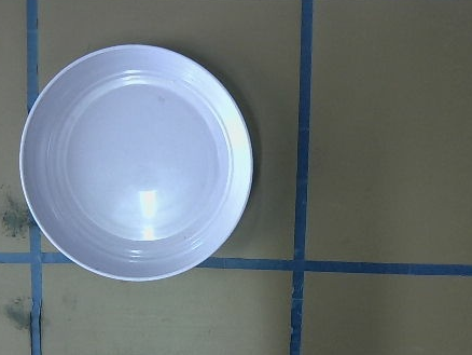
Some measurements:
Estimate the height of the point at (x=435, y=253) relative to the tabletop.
~0.000 meters.
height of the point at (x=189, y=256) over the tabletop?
~0.016 meters.
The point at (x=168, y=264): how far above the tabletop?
~0.018 meters.
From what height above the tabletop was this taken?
~0.444 meters.
